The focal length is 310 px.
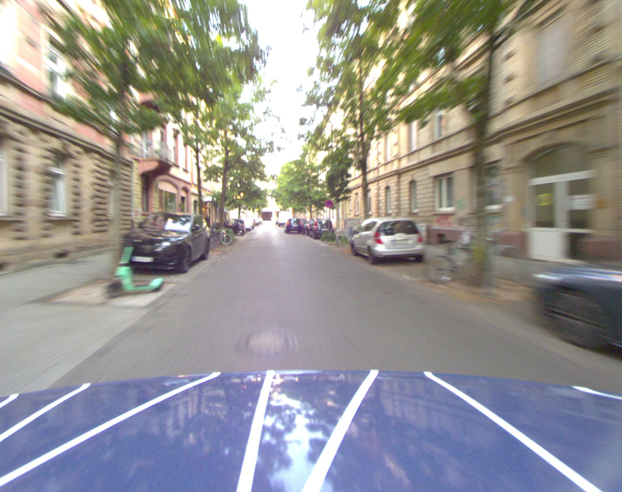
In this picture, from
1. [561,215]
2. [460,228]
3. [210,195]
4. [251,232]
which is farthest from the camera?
[251,232]

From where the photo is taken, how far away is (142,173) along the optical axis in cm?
1452

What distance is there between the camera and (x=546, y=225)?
11.0 m

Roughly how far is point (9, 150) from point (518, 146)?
14843mm

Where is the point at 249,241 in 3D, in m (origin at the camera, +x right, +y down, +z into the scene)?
(-4.69, -0.38, 22.28)

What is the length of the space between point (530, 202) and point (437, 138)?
641 cm

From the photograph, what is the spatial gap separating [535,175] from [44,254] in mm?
15255

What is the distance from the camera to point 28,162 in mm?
7341

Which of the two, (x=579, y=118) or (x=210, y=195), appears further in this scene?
(x=210, y=195)

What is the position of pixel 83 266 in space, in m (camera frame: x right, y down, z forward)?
(-7.47, 0.68, 9.22)

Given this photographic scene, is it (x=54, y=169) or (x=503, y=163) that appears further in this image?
(x=503, y=163)

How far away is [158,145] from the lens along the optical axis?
47.8ft

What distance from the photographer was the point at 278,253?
1524 cm

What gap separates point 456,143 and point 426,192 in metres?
3.19

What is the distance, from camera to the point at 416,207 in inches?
739

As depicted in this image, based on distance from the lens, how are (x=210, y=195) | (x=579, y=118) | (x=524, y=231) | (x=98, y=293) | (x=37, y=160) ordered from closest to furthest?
(x=98, y=293)
(x=37, y=160)
(x=579, y=118)
(x=524, y=231)
(x=210, y=195)

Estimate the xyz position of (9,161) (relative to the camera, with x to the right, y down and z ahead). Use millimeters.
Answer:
(-7699, -2122, 6698)

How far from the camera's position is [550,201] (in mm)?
10173

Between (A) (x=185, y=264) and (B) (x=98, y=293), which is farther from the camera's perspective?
(A) (x=185, y=264)

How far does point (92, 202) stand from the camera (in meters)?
10.4

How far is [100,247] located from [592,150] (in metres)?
15.8

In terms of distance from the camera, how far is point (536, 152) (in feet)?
32.9

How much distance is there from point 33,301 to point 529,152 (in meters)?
13.7
